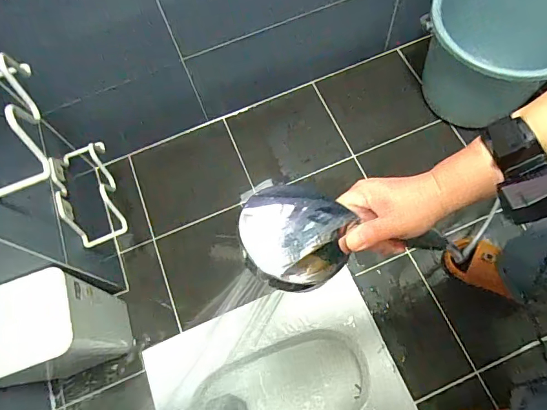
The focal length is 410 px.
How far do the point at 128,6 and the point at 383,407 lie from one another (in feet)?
3.359

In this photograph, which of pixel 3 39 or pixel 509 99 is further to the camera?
pixel 509 99

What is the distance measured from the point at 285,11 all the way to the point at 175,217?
26.76 inches

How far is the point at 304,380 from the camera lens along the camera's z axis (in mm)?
1088

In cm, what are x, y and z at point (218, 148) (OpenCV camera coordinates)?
(-17.1, -17.9, 127.8)

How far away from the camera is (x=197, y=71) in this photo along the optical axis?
1032 mm

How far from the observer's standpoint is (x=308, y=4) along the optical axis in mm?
971

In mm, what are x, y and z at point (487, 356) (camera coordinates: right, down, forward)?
(540, 375, 1082)

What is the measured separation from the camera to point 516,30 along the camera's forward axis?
3.341 ft

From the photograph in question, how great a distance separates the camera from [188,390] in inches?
40.34

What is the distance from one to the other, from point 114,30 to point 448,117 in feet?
2.854

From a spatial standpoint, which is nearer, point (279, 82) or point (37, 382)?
point (37, 382)

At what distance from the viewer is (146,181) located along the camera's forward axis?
1.207 meters

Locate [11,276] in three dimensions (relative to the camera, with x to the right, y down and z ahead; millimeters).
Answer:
(-474, 125, 771)

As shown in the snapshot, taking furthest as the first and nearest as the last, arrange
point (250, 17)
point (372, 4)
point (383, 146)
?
point (383, 146), point (372, 4), point (250, 17)

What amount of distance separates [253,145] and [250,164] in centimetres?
6.2

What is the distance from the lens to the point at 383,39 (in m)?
1.209

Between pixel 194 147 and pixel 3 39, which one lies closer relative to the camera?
pixel 3 39

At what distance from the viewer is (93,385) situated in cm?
102.3

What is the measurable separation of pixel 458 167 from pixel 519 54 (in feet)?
3.006

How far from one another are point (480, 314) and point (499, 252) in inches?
10.01

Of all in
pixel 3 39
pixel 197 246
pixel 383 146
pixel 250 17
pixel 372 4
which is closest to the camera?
pixel 3 39

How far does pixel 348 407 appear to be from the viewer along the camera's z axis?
3.478 ft
